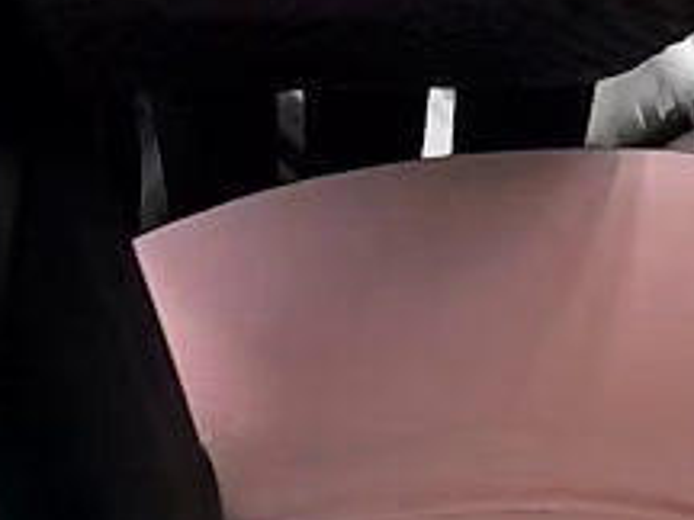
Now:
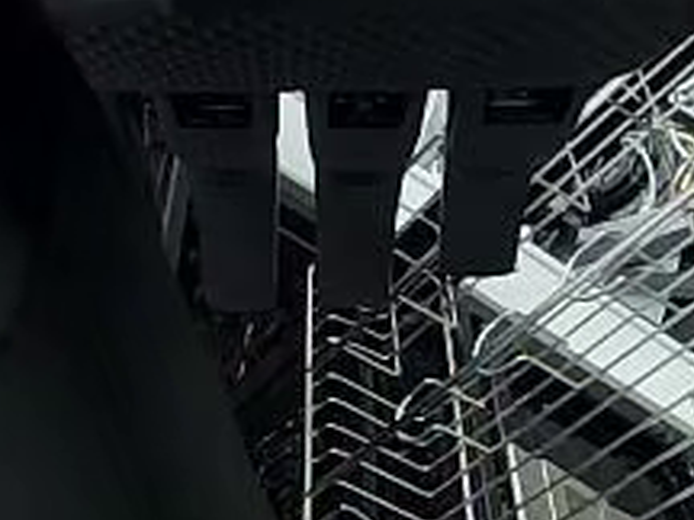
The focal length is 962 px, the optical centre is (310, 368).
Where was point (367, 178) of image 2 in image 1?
moved
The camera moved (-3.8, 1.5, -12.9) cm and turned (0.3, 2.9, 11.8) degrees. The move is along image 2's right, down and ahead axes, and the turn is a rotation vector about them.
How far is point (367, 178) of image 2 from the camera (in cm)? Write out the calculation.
Match in image 1: it moved, so can't triangulate
Depth ≈ 13.5 cm
